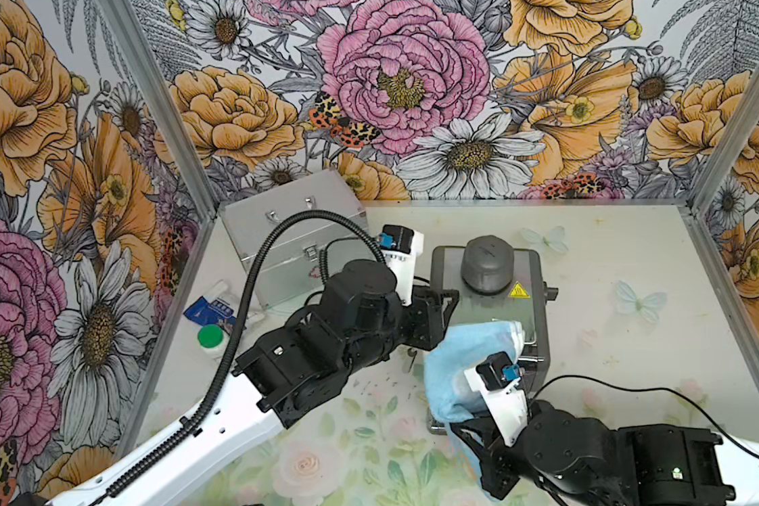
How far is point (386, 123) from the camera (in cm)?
110.3
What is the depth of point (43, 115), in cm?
74.8
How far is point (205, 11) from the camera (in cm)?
91.7
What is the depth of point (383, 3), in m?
0.91
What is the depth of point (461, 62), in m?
1.00
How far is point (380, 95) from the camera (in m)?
1.05
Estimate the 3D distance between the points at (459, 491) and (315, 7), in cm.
86.5
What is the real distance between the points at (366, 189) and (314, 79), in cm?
31.1
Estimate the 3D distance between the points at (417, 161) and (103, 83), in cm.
61.4
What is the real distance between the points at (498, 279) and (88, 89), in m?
0.73
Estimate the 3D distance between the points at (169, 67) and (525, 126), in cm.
72.6
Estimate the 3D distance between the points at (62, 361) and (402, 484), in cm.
55.8
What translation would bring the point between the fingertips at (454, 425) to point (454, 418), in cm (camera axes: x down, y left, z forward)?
-1.9, 0.0, -3.3
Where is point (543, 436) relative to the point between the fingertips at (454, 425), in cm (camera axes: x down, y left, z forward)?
-4.9, -7.4, -17.6
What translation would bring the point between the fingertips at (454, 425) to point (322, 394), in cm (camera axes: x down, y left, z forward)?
-7.8, 13.2, -14.2
